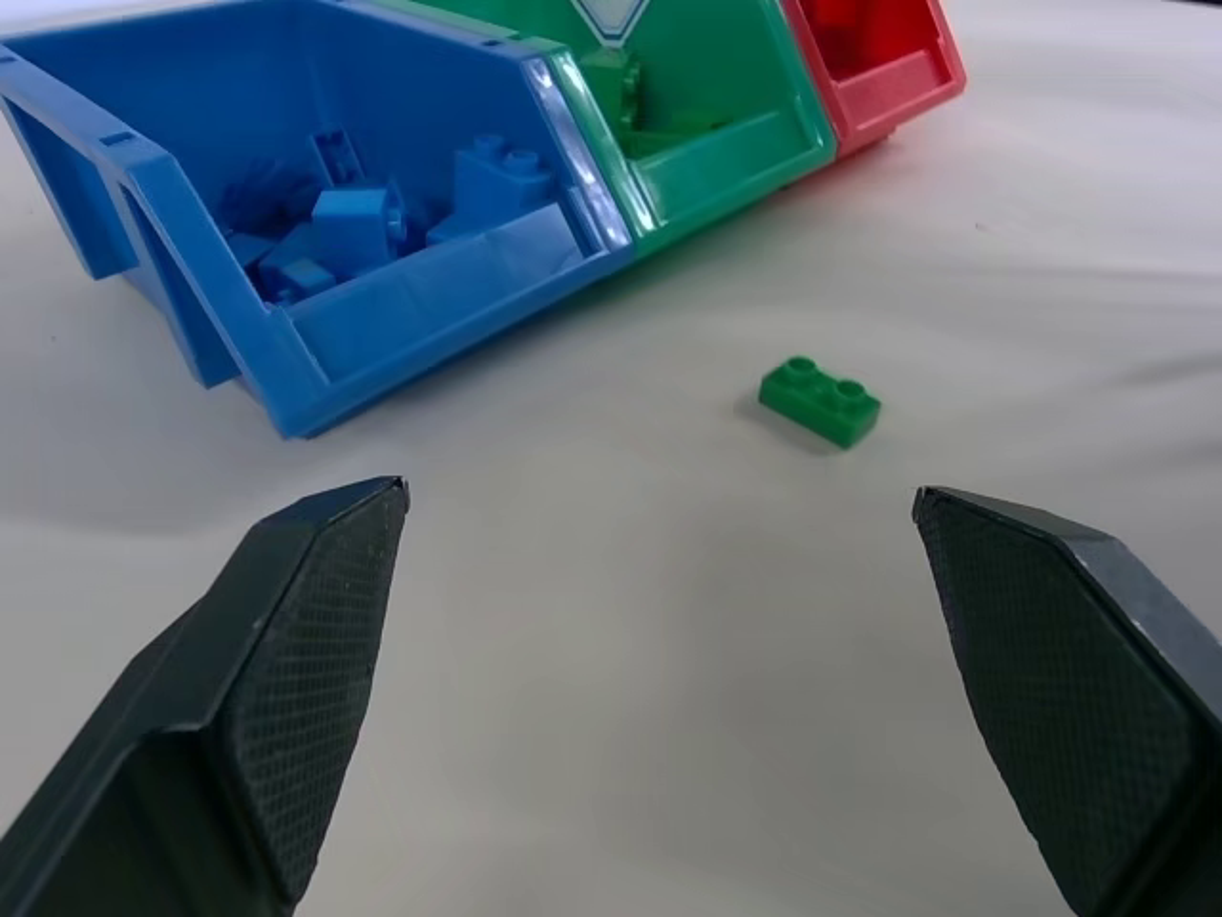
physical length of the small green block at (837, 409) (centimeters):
3.3
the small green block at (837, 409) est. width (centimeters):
1.7
